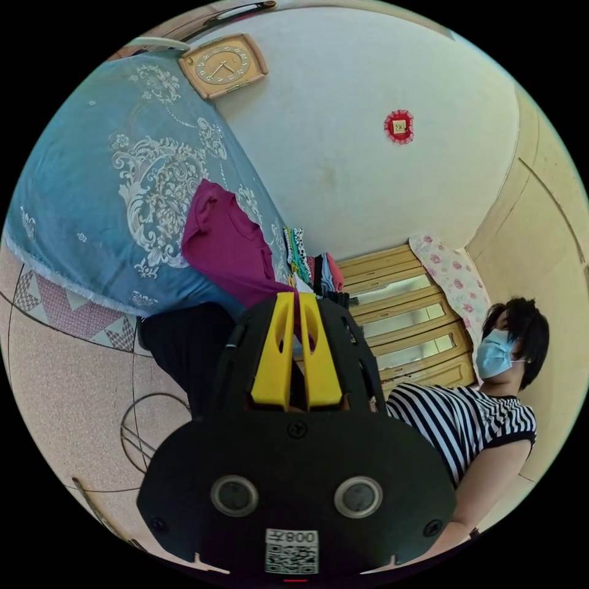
Input: Looking at this photo, what's the depth of pixel x=332, y=205? Tell me briefly.
Output: Somewhere near 4.2 feet.
Input: From where this photo was taken, how far away is pixel x=273, y=189? Answer in a sentence.
Output: I'd say 3.5 feet.
Input: How much distance separates the camera from pixel x=372, y=211? Answer in a sentence.
Output: It's about 4.5 feet away.
Input: What's the length of the vector from pixel x=406, y=348 to pixel x=273, y=189? Tell me briefly.
Output: Approximately 6.0 feet.
Input: I want to know how far pixel x=407, y=361 is from the camera. Tell me briefly.
Output: Maybe 4.7 feet.
Input: Along the viewing direction, how far away is pixel x=406, y=348? Answer in a sentence.
Output: I'd say 4.8 feet.
